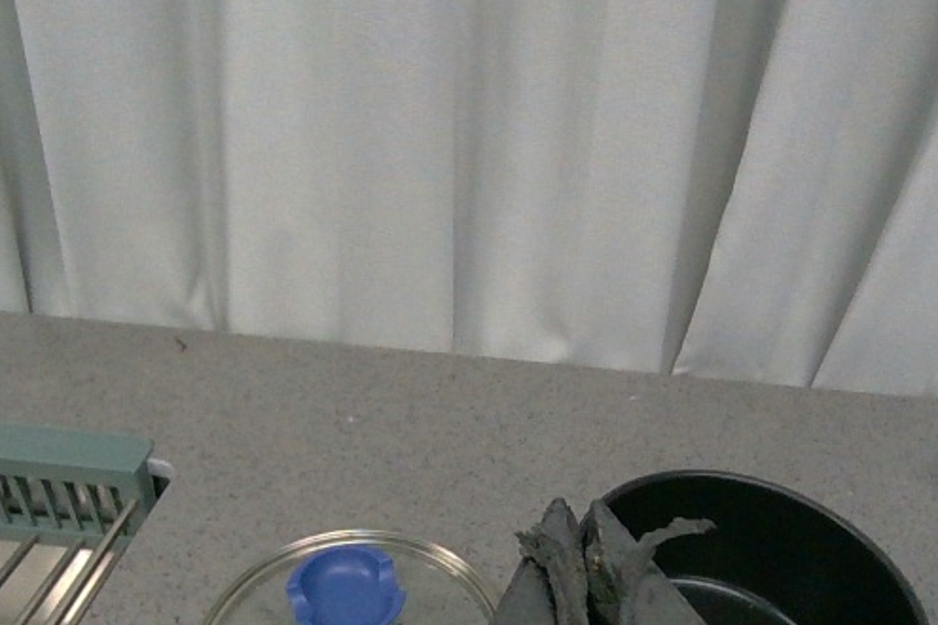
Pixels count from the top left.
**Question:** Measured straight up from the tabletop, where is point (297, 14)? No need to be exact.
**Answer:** It's 273 mm up.

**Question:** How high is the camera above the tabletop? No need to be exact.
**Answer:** The camera is at 362 mm.

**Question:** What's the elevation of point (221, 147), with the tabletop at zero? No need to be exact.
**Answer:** Its height is 170 mm.

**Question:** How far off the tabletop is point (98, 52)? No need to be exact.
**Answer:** It's 237 mm up.

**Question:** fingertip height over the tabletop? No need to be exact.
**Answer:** The tips are 290 mm up.

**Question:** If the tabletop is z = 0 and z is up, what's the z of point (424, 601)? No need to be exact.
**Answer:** Its height is 0 mm.

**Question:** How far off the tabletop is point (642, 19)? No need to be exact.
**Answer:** Its height is 289 mm.

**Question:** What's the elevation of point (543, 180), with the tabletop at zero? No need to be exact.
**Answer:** It's 166 mm up.

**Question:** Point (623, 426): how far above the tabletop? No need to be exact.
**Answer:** It's 0 mm up.

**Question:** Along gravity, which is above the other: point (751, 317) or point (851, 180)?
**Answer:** Point (851, 180) is higher.

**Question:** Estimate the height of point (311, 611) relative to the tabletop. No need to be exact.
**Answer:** Its height is 53 mm.

